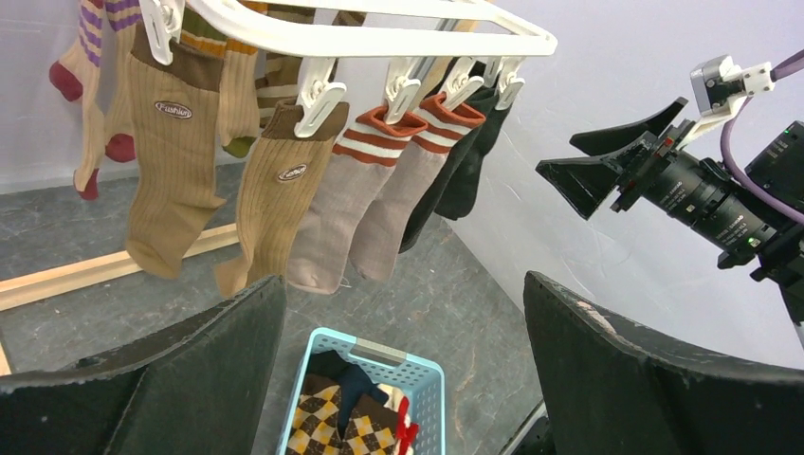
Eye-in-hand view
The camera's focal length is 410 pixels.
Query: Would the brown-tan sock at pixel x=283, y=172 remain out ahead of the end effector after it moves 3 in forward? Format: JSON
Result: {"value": true}
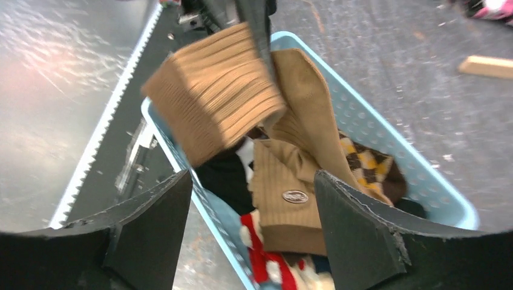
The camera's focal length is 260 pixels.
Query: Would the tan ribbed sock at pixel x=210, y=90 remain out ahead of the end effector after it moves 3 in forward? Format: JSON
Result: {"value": false}
